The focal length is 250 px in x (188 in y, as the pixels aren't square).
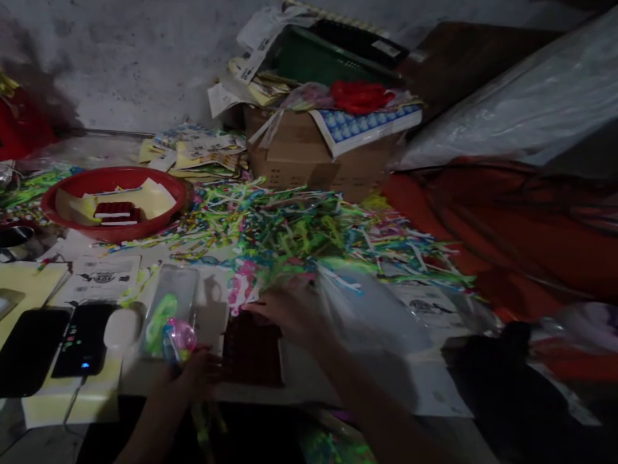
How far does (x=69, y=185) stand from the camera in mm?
459

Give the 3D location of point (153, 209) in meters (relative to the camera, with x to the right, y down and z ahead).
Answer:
(-0.395, -0.079, 0.569)

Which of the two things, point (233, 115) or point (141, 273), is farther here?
point (233, 115)

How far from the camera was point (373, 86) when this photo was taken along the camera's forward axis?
603 millimetres

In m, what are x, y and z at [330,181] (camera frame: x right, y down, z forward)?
(0.053, -0.197, 0.806)

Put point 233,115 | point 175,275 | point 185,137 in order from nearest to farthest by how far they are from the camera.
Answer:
1. point 175,275
2. point 185,137
3. point 233,115

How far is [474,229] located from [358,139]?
528 millimetres

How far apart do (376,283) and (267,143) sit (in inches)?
20.12

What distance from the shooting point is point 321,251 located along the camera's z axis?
2.290 feet

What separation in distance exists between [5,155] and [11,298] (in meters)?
0.702

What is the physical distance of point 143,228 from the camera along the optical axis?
19.24 inches

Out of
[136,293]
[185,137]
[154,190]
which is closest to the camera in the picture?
[136,293]

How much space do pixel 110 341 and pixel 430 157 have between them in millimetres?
1290

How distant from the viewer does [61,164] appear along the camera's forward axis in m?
0.626

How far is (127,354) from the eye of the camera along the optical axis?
0.336 m

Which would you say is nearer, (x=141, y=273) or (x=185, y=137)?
(x=141, y=273)

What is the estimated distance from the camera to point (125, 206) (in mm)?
523

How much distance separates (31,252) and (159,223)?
1.037 feet

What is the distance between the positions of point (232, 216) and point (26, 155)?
78.0cm

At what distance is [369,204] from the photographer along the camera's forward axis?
3.320ft

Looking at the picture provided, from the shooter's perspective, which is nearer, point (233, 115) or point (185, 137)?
point (185, 137)

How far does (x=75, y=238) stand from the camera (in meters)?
0.454

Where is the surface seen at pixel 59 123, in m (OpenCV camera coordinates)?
(-1.046, -0.653, 0.759)
